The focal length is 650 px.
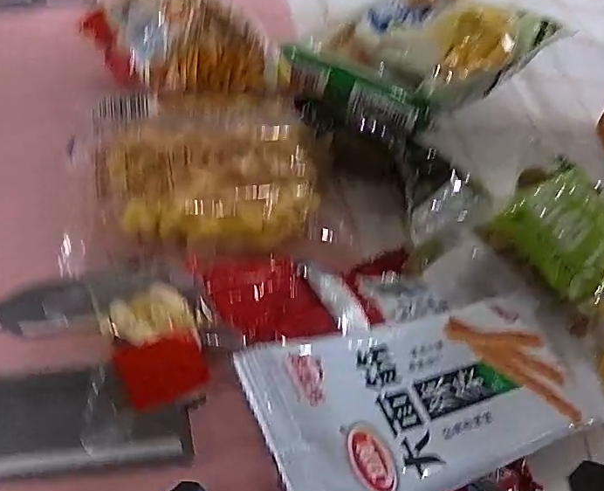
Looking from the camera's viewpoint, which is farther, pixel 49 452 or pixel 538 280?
pixel 538 280

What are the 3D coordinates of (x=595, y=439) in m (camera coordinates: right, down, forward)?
(0.122, 0.078, 0.242)

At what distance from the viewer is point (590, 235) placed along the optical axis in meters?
0.235

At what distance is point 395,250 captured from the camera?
262mm

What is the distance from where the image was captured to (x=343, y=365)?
0.197 meters

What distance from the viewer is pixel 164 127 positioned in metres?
0.268

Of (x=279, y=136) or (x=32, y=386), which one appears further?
(x=279, y=136)

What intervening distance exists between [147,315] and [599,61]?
36.0 cm

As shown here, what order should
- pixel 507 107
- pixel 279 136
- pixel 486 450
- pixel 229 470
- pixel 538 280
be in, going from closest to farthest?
pixel 486 450, pixel 229 470, pixel 538 280, pixel 279 136, pixel 507 107

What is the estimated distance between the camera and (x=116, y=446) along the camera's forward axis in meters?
0.213

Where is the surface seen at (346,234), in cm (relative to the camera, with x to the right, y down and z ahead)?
(1.9, -0.5, 28.4)

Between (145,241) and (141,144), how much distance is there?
1.66 inches

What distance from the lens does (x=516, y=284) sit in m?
0.243

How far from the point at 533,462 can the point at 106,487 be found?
161mm

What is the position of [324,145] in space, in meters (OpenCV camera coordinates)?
(0.009, -0.044, 0.281)

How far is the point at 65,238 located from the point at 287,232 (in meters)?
0.093

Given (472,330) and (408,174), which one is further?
(408,174)

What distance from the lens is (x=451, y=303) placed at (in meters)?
0.241

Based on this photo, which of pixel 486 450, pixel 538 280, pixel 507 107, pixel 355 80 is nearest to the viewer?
pixel 486 450

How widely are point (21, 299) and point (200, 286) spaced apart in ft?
0.249

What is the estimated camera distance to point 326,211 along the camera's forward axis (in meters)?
0.289

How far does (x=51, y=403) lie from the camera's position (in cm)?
21.9

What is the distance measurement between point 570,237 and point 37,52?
0.930 ft
